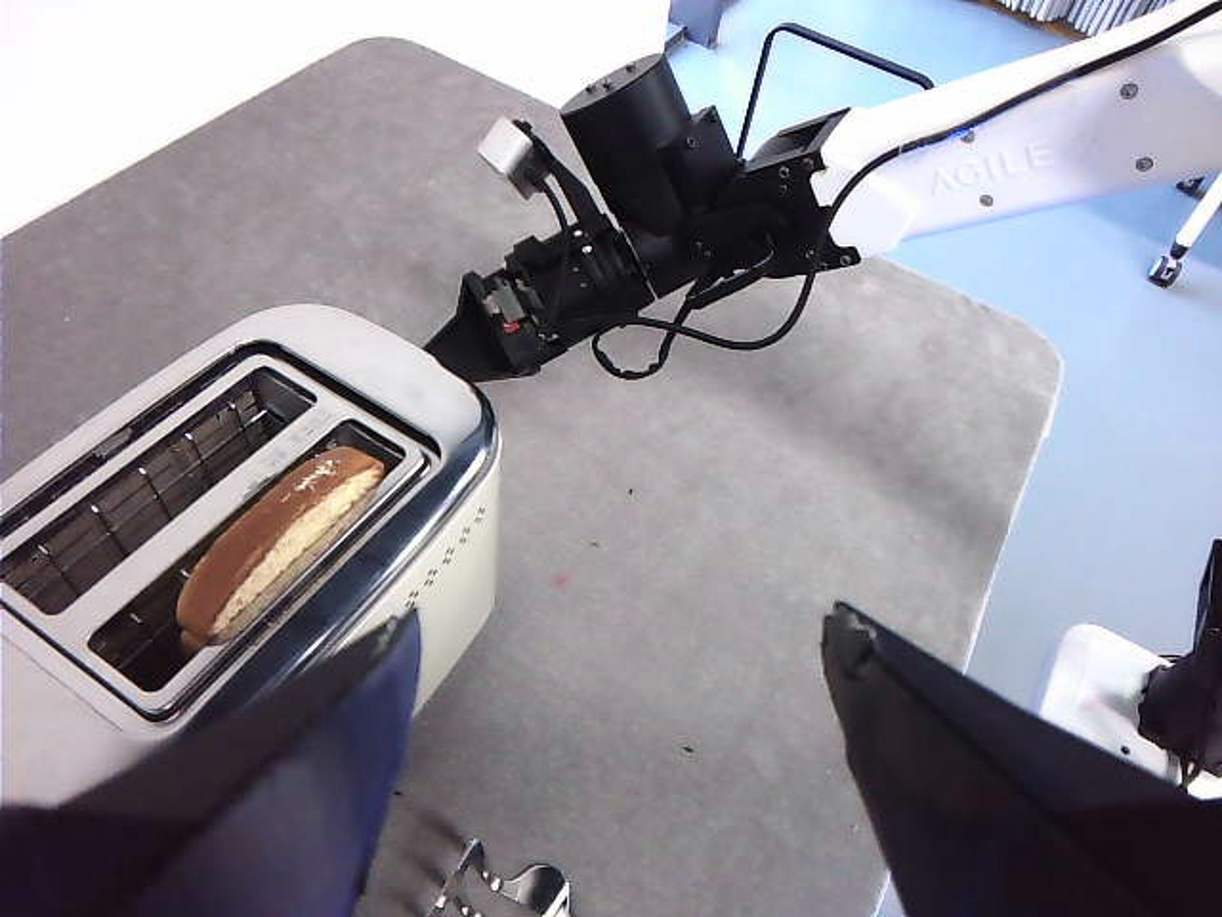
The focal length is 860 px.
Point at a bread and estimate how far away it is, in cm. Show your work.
Position in the image: (319, 497)
Opposite edges: (183, 630), (362, 452)
Apparent size = √((362 - 183)² + (630 - 452)²) = 252 px
Actual size ≈ 9.9 cm
Depth = focal length · actual size / apparent size = 860 · 9.9 / 252 = 33.8 cm
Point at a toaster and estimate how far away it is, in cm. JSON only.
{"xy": [107, 520], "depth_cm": 38.4}
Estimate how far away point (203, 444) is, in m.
0.41
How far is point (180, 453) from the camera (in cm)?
40.1
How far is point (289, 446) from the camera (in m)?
0.39
